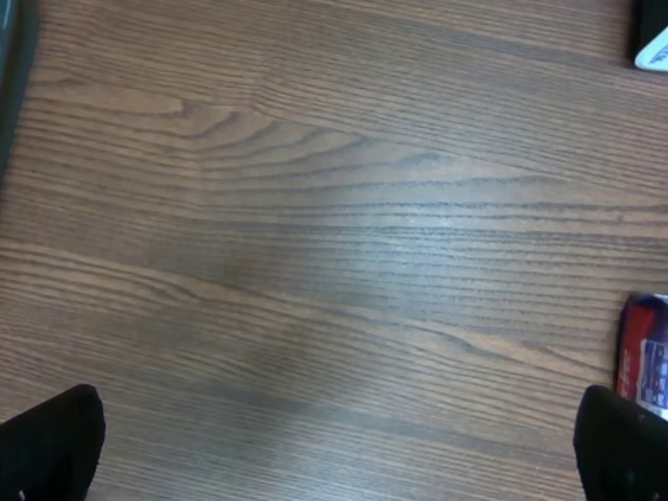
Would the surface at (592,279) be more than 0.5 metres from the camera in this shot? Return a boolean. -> false
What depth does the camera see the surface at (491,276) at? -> approximately 0.322 metres
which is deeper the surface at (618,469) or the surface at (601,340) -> the surface at (601,340)
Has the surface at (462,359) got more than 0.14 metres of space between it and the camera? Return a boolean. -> true
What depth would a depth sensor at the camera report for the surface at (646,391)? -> approximately 0.285 metres
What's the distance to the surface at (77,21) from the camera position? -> approximately 0.322 metres
